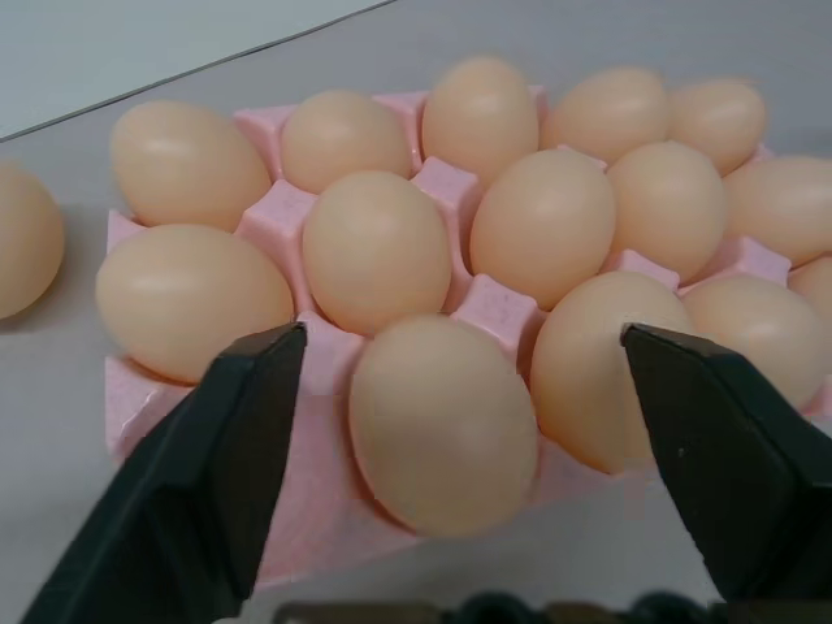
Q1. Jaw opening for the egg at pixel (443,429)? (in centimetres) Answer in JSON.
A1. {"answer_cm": 3.9}

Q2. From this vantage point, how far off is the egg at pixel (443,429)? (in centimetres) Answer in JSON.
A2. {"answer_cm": 10.0}

